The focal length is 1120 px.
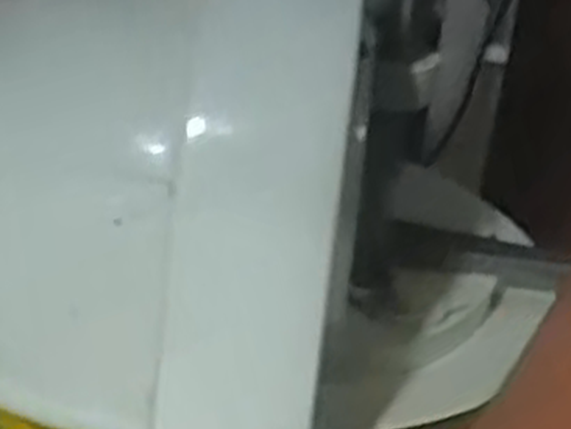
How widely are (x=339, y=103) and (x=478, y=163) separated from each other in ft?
1.29

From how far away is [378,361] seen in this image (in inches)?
25.11

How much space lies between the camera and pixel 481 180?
3.306ft

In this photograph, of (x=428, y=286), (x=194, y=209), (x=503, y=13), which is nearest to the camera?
(x=194, y=209)

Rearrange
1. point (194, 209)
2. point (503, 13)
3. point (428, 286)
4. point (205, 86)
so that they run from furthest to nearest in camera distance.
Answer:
point (503, 13) → point (428, 286) → point (205, 86) → point (194, 209)

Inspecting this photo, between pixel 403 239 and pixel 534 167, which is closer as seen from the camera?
pixel 403 239

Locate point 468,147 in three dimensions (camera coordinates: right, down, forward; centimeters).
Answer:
(16.2, -6.0, 99.7)

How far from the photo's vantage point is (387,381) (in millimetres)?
639

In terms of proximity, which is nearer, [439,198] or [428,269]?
[428,269]

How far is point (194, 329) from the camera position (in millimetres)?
527

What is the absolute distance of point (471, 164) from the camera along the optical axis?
100.8 cm

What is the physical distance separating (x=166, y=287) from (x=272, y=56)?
0.14 meters

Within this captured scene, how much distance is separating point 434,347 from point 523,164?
1.200 ft

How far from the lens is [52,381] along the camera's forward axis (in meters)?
0.56

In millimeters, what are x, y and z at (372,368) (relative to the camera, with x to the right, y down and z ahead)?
(48, 87, 634)

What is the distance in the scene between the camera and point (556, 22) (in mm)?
944

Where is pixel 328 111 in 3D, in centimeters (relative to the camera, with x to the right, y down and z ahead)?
(2.4, -5.9, 63.7)

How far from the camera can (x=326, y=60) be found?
61.3 centimetres

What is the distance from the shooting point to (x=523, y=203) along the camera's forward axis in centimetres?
97.3

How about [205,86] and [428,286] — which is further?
[428,286]

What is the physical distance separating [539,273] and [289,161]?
177 mm

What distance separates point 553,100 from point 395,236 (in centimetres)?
33.3

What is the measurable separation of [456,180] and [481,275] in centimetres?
32.0
